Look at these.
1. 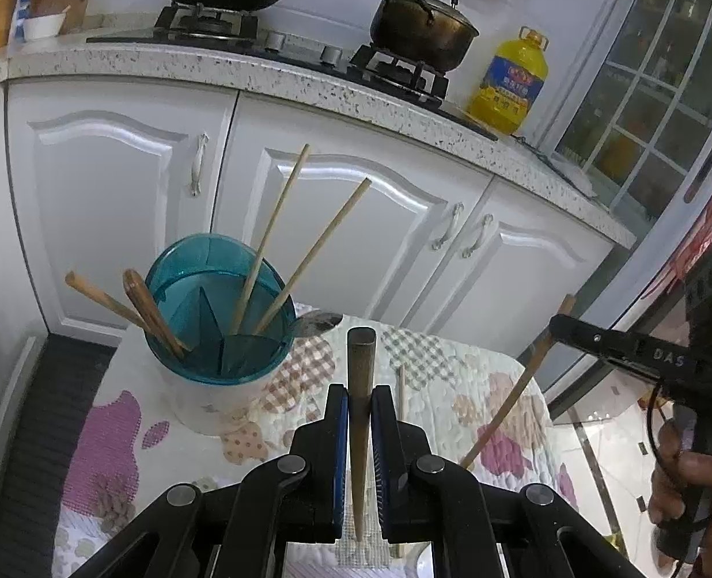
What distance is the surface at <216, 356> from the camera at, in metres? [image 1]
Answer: 0.254 m
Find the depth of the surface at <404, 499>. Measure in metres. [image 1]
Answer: 0.066 m
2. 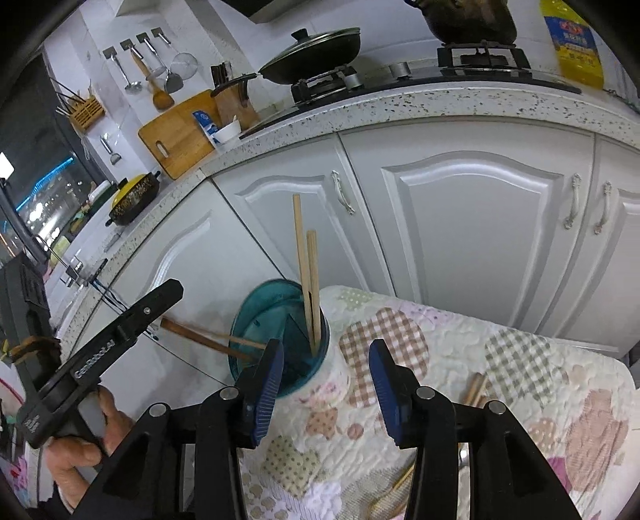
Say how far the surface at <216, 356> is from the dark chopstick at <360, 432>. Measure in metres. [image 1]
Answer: 0.174 m
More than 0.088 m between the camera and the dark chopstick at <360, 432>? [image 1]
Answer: yes
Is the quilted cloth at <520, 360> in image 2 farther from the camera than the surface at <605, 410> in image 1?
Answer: no
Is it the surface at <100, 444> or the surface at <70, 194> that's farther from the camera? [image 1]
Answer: the surface at <70, 194>
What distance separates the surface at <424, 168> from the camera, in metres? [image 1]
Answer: 0.552 m
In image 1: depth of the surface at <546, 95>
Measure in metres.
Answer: 0.965 m
